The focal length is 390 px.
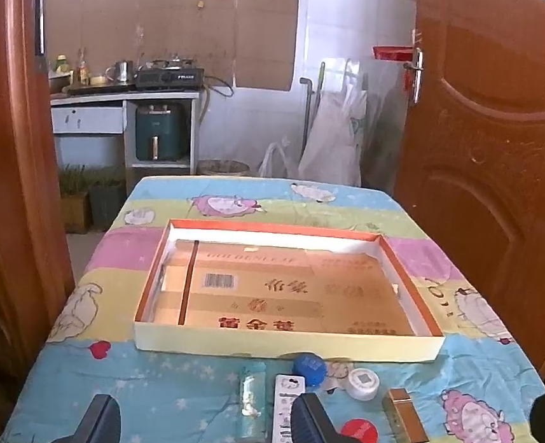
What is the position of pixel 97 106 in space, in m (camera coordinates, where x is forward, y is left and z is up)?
(1.666, 0.790, 0.576)

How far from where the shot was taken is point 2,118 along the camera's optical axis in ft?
0.84

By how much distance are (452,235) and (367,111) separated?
1011 mm

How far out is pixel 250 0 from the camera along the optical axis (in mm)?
2021

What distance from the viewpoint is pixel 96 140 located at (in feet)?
6.52

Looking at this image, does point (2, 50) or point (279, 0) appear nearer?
point (2, 50)

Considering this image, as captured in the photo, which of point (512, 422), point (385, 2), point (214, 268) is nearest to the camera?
point (512, 422)

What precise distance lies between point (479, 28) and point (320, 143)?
0.98 m

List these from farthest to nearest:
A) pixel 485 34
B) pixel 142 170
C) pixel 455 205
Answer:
1. pixel 142 170
2. pixel 455 205
3. pixel 485 34

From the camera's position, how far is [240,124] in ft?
7.31

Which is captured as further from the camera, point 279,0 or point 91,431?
point 279,0

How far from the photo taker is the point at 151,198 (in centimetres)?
68.7

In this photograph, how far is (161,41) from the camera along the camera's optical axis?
80.48 inches

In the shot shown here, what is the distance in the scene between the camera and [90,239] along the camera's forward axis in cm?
187.0

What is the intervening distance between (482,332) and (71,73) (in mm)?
2150

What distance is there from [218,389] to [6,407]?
0.19m

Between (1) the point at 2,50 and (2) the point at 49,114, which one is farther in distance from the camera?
(2) the point at 49,114

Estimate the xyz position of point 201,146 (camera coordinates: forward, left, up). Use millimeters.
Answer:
(2225, 399, 442)

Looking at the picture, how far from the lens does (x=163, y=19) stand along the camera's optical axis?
6.549 ft

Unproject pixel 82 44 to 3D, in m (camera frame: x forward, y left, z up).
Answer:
(1.972, 1.051, 1.119)

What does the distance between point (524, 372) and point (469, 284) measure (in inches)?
7.18

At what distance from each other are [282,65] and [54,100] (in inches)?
49.83

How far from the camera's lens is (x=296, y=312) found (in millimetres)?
408
